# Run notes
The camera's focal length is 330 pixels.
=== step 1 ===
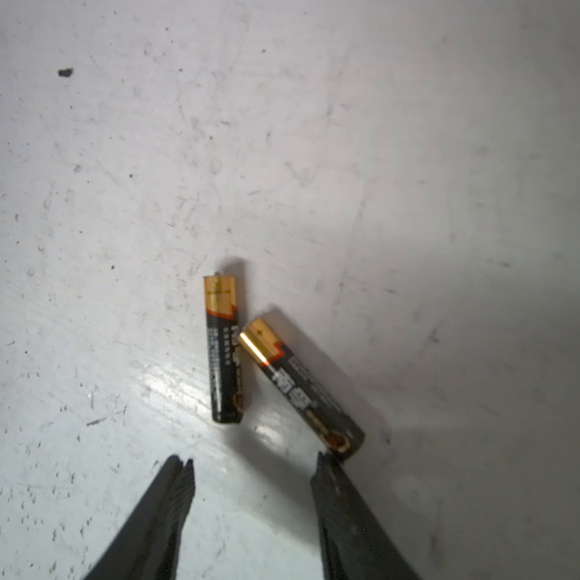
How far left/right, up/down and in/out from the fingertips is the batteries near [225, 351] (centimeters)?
left 0.7 centimeters, up 2.6 centimeters, forward 1.8 centimeters
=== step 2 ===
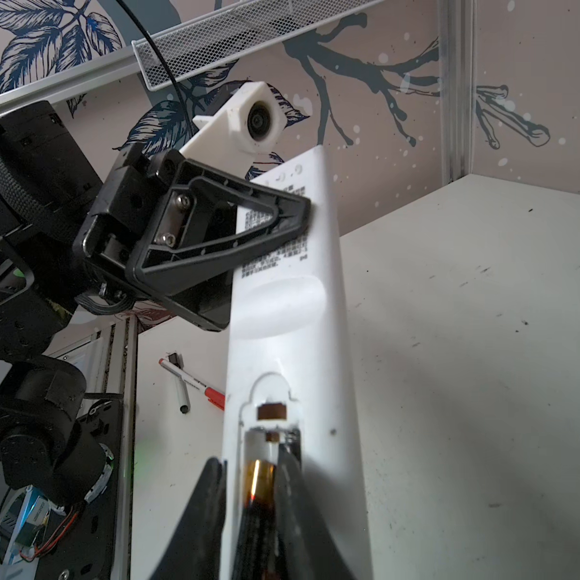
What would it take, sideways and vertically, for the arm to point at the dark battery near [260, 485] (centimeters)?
right 0.4 centimeters, down 0.7 centimeters
